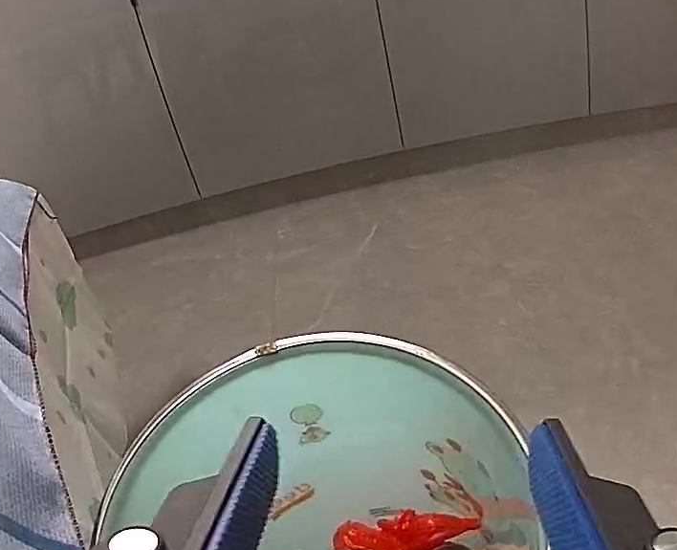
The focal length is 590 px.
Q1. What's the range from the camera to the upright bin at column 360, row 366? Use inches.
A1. Roughly 12.1 in from the viewpoint.

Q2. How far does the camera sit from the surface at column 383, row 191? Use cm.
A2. 120.2 cm.

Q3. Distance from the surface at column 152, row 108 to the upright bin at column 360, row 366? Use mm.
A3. Roughly 929 mm.

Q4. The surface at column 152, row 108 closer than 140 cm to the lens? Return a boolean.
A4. true

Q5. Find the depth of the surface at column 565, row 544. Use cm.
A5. About 8.6 cm.

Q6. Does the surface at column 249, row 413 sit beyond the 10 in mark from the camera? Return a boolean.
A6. true

